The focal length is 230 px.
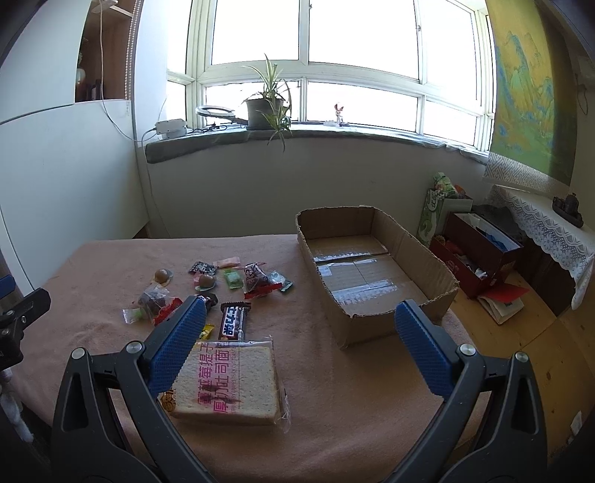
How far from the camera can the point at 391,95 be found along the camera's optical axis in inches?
51.95

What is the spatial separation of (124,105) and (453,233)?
4.385 ft

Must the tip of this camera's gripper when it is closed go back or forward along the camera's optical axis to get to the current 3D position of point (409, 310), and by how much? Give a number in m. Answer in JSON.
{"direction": "back", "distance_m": 0.038}

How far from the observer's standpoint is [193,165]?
736 millimetres

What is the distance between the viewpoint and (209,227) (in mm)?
850

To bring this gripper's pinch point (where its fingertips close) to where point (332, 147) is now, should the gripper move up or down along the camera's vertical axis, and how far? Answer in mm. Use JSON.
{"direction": "up", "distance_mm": 341}

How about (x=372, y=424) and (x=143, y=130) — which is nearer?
(x=372, y=424)

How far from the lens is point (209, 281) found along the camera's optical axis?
1.067 ft

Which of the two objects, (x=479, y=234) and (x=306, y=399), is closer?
(x=306, y=399)

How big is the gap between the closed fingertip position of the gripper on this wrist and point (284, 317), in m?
0.170

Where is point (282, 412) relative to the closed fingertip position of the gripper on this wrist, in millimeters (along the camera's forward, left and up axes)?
(25, 15, -117)

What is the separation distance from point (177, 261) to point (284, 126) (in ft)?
1.457

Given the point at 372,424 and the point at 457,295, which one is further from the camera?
the point at 457,295

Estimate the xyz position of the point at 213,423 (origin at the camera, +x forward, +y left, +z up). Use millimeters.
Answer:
(138, 75, -165)

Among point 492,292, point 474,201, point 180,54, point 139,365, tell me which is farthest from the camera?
point 180,54

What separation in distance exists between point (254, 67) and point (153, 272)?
1.412m

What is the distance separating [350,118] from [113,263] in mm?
1511

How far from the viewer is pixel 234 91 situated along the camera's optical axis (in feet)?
4.126

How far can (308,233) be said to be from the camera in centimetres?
43.8

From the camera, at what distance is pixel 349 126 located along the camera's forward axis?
1357mm

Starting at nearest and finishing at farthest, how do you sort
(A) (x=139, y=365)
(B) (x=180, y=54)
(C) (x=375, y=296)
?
(A) (x=139, y=365), (C) (x=375, y=296), (B) (x=180, y=54)

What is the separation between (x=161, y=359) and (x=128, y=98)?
94.8 cm

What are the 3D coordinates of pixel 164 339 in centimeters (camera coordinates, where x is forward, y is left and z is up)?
(6.9, 5.0, -4.0)

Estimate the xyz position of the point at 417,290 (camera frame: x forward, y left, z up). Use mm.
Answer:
(308, -179, -85)

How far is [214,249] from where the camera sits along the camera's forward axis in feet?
1.378

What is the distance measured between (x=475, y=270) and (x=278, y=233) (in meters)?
0.756

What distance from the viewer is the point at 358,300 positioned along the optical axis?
29.8 centimetres
